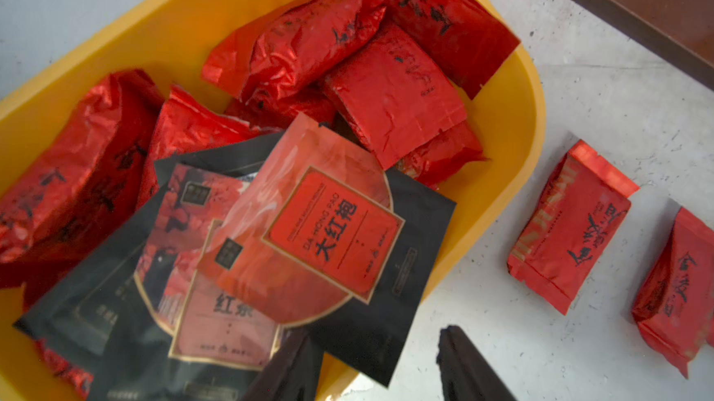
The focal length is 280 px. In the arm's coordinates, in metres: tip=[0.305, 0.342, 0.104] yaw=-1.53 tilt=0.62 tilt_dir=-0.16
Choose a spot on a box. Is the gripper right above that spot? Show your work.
Box: at (164, 37)
Spot straight below the gripper: (370, 327)
Gap right in the picture ≈ -0.090 m
Gap up in the picture ≈ 0.114 m
Picture right, in the arm's axes = (cos(yaw), sin(yaw)) = (cos(-1.53), sin(-1.53)) = (0.041, -0.999)
Picture up, in the arm's axes = (-sin(yaw), cos(yaw)) = (0.999, 0.041)
Move = gap right * picture right + gap up * picture up = -0.090 * (0.041, -0.999) + 0.114 * (0.999, 0.041) = (0.110, 0.095) m
New position = tip + move = (0.305, 0.342) + (0.110, 0.095) = (0.415, 0.437) m
Length of the move = sqrt(0.110^2 + 0.095^2) = 0.145 m
Lined up (within 0.02 m)? 0.145 >= 0.02, so no
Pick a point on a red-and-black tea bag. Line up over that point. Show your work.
Red-and-black tea bag: at (465, 39)
Spot straight below the gripper: (370, 327)
Gap right in the picture ≈ 0.051 m
Gap up in the picture ≈ 0.128 m
Picture right, in the arm's axes = (cos(yaw), sin(yaw)) = (cos(-1.53), sin(-1.53)) = (0.041, -0.999)
Picture up, in the arm's axes = (-sin(yaw), cos(yaw)) = (0.999, 0.041)
Move = gap right * picture right + gap up * picture up = 0.051 * (0.041, -0.999) + 0.128 * (0.999, 0.041) = (0.130, -0.046) m
New position = tip + move = (0.305, 0.342) + (0.130, -0.046) = (0.435, 0.296) m
Length of the move = sqrt(0.130^2 + (-0.046)^2) = 0.138 m
Already lined up (within 0.02 m)? 0.138 >= 0.02, so no
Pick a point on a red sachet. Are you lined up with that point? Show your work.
Red sachet: at (577, 219)
Spot straight below the gripper: (370, 327)
Gap right in the picture ≈ 0.153 m
Gap up in the picture ≈ 0.043 m
Picture right, in the arm's axes = (cos(yaw), sin(yaw)) = (cos(-1.53), sin(-1.53)) = (0.041, -0.999)
Picture up, in the arm's axes = (-sin(yaw), cos(yaw)) = (0.999, 0.041)
Move = gap right * picture right + gap up * picture up = 0.153 * (0.041, -0.999) + 0.043 * (0.999, 0.041) = (0.049, -0.151) m
New position = tip + move = (0.305, 0.342) + (0.049, -0.151) = (0.354, 0.191) m
Length of the move = sqrt(0.049^2 + (-0.151)^2) = 0.159 m
Lined up (within 0.02 m)? 0.159 >= 0.02, so no
